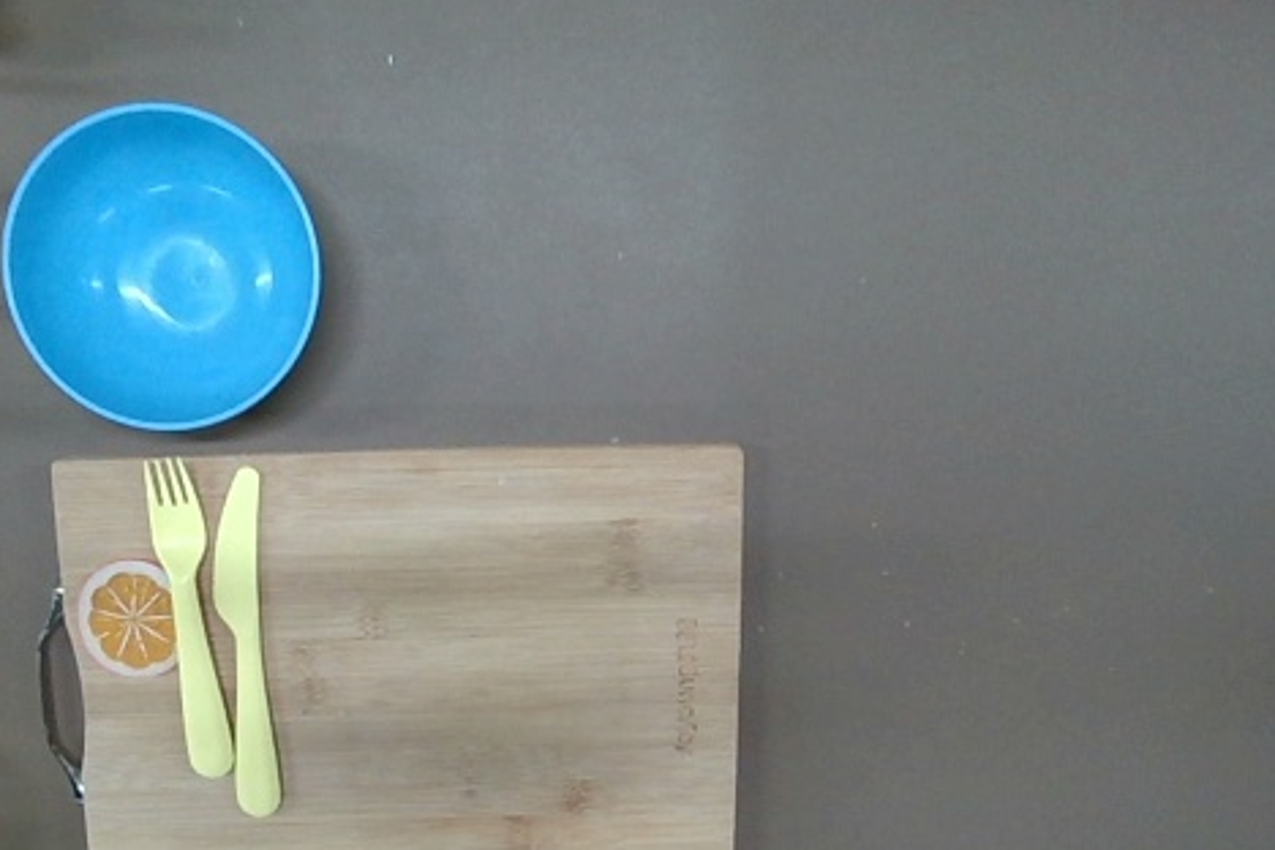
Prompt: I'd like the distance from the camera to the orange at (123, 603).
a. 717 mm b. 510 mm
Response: b. 510 mm

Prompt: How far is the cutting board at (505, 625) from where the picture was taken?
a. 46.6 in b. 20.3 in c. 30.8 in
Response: b. 20.3 in

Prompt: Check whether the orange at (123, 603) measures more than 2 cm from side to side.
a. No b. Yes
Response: b. Yes

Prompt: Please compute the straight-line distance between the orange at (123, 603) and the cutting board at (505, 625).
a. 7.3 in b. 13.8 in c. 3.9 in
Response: a. 7.3 in

